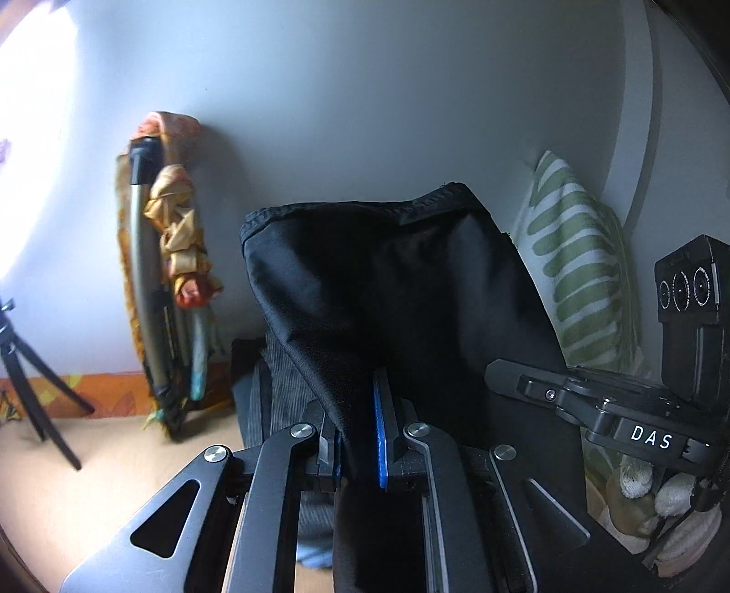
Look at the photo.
Query: Distance of the green striped pillow near x=575, y=283 from the lens? Round it.
Result: 15 in
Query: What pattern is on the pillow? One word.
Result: Leaves
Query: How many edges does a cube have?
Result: A cube has 12 edges.
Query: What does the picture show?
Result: A robotic gripper is holding up a piece of dark fabric, with a pillow, a folded object with patterned cloth and a small tripod against a pale wall behind it.
Query: Is the separation between the point near x=401, y=292 and the camera under 7 in? Reply YES or NO.
Result: YES
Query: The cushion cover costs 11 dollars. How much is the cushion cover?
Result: The cushion cover costs 11 dollars.
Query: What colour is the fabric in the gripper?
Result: The fabric is black.
